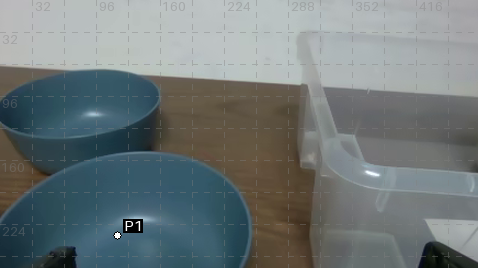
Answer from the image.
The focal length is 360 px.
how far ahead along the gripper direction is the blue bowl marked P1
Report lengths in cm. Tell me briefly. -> 16.7 cm more.
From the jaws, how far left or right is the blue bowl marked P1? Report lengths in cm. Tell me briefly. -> About 10.7 cm to the left.
